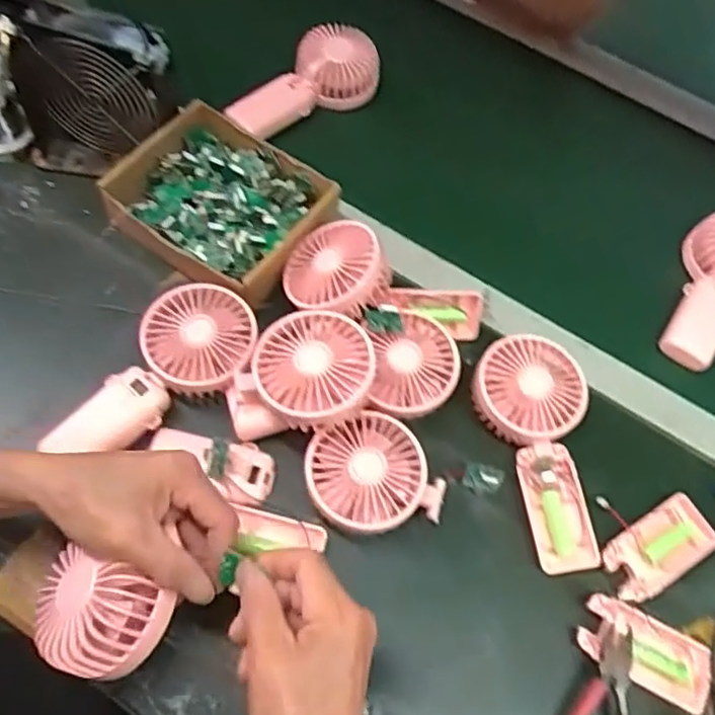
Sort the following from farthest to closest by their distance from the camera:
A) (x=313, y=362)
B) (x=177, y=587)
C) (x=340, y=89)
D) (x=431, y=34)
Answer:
(x=431, y=34), (x=340, y=89), (x=313, y=362), (x=177, y=587)

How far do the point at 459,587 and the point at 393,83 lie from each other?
0.51 metres

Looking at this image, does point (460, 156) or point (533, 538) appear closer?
point (533, 538)

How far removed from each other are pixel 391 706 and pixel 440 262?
374 millimetres

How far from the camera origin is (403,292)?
0.55 m

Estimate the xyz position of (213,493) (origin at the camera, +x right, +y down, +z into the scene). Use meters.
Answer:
(-0.091, 0.086, 0.403)

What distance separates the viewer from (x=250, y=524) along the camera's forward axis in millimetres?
472

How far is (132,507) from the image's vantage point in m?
0.37

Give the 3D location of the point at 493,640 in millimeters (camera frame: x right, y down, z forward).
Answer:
(98, 204, 458)

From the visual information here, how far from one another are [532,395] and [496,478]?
72 mm

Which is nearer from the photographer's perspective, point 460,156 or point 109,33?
point 109,33

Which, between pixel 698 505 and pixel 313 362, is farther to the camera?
pixel 698 505

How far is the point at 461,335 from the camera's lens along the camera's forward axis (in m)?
0.57

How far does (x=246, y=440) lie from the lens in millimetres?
496

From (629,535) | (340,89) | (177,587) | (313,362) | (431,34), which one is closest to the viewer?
(177,587)

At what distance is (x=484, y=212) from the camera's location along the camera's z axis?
2.528 feet

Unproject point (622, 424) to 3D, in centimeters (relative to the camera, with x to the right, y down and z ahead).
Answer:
(22.4, 5.7, 53.8)

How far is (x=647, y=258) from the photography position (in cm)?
79.2

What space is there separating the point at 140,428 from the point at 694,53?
986 millimetres

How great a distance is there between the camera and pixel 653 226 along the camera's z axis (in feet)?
2.59

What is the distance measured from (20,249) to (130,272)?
104 mm

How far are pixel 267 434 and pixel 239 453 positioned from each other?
0.03 m

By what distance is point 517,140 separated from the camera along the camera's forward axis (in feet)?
2.53
